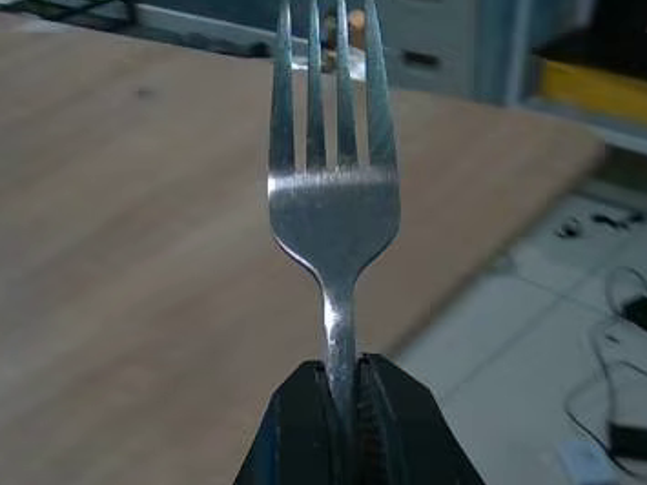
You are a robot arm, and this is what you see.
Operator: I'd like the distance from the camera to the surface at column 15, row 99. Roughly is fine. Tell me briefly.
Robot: Somewhere near 47 cm.
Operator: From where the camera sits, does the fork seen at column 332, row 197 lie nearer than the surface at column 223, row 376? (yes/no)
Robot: yes
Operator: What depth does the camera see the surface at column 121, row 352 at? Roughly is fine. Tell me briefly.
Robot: Looks like 24 cm.
